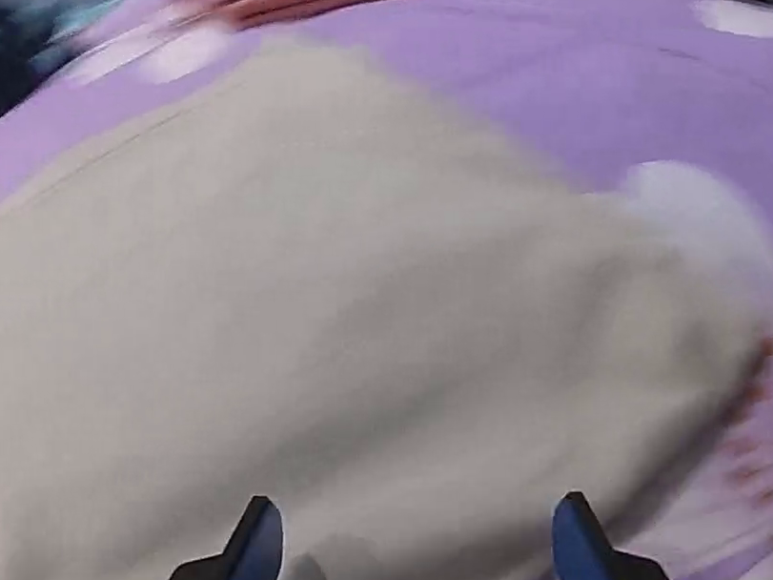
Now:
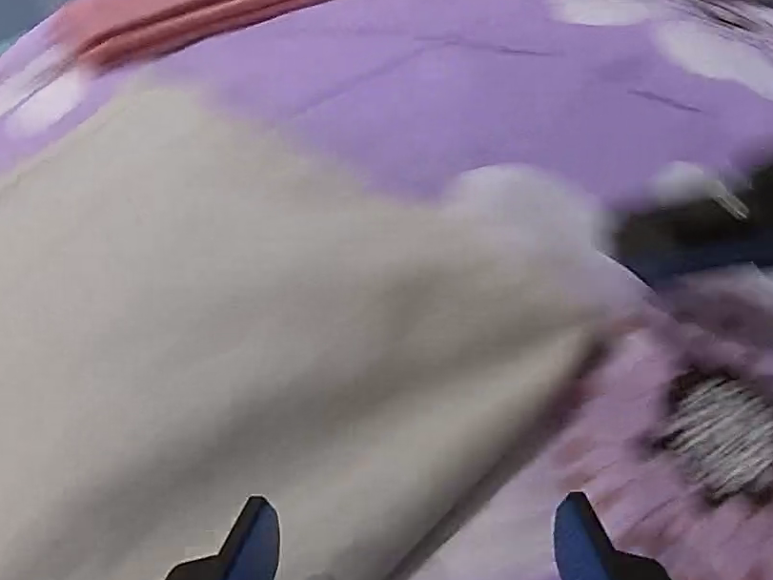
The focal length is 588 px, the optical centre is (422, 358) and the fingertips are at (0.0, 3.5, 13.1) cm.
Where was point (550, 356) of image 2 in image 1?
[723, 355]
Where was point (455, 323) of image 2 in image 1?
[637, 314]
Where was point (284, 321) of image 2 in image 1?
[449, 296]
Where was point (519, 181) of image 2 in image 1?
[691, 182]
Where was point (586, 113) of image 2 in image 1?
[745, 122]
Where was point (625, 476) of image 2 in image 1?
out of view
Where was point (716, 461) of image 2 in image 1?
out of view
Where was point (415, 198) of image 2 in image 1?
[590, 187]
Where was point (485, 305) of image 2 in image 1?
[665, 299]
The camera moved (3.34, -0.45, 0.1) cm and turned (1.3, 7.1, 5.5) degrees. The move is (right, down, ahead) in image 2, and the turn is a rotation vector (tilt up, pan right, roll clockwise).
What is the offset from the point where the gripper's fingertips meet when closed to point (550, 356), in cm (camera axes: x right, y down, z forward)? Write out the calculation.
Same point in image 1: (723, 355)
Lens distortion: too large to triangulate
Estimated depth ≈ 17.2 cm
Right of the camera = (x - centre x) * depth / focal length = (550 - 422) * 17.2 / 588 = 3.7 cm
Down from the camera = (y - centre y) * depth / focal length = (356 - 358) * 17.2 / 588 = -0.1 cm
From the fingertips = (right, down, depth) - fingertips = (3.7, -0.1, 17.2) - (0.0, 3.5, 13.1) = (3.7, -3.6, 4.1) cm
Between the fingers? no
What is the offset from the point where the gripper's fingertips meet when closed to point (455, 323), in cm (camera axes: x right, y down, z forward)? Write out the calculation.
Same point in image 1: (637, 314)
Lens distortion: too large to triangulate
Estimated depth ≈ 17.7 cm
Right of the camera = (x - centre x) * depth / focal length = (455 - 422) * 17.7 / 588 = 1.0 cm
Down from the camera = (y - centre y) * depth / focal length = (323 - 358) * 17.7 / 588 = -1.1 cm
From the fingertips = (right, down, depth) - fingertips = (1.0, -1.1, 17.7) - (0.0, 3.5, 13.1) = (1.0, -4.6, 4.6) cm
Between the fingers? no
